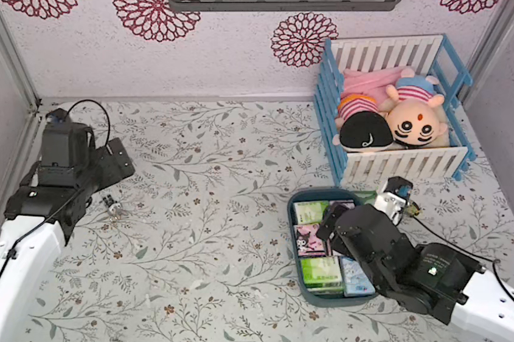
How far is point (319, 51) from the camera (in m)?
1.18
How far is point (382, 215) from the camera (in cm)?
57.3
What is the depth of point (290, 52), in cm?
118.7
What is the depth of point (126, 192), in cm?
105.5
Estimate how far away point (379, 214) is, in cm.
57.3
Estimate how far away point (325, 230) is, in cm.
72.3
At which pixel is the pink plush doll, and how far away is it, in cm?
(362, 127), 103.0 cm
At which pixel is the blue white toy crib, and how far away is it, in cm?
(341, 54), 109.8 cm
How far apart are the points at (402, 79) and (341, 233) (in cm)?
61.2
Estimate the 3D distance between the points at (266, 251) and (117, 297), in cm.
31.7
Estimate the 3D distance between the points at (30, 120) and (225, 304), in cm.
76.1
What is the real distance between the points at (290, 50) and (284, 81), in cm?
9.8
